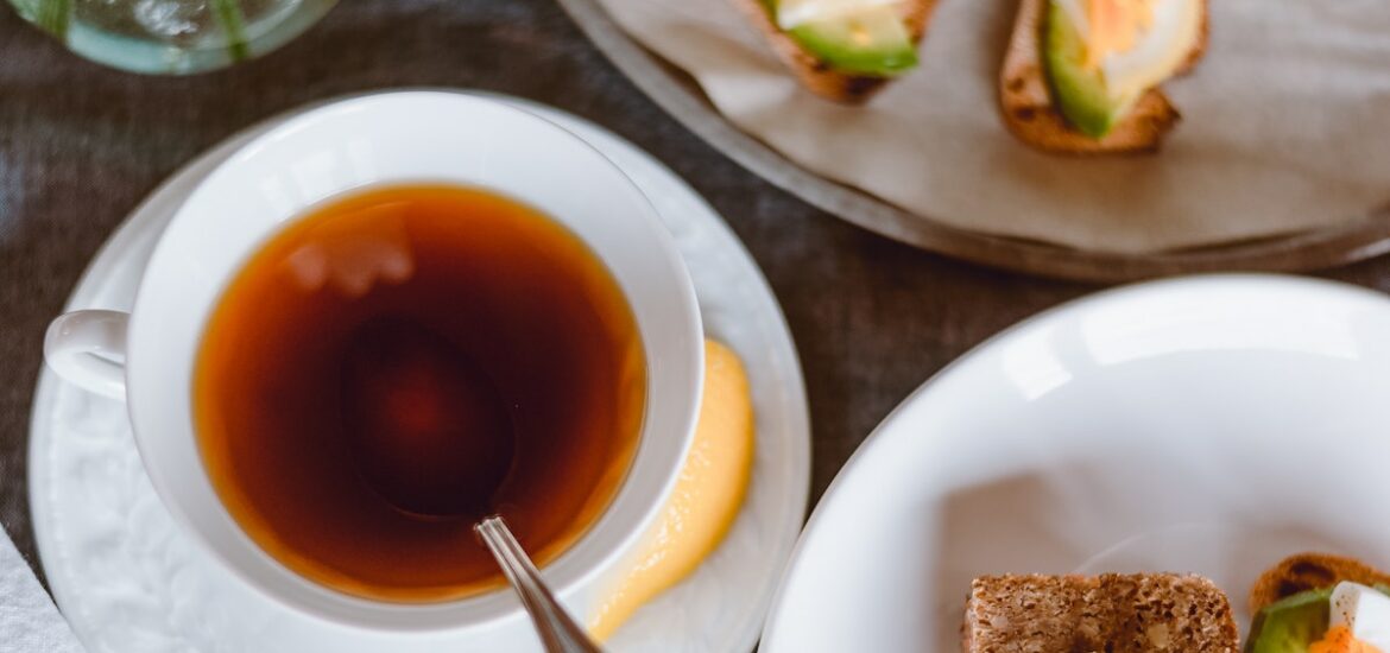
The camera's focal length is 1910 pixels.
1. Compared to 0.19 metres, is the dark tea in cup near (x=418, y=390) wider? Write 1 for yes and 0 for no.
0
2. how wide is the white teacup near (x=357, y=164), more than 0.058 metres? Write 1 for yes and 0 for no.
1
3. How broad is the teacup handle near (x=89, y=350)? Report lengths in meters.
0.018
